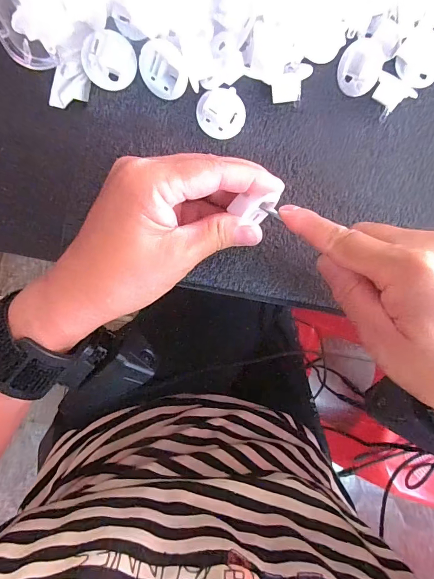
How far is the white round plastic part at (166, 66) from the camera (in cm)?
22.8
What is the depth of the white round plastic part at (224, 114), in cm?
24.2
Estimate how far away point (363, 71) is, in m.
0.24
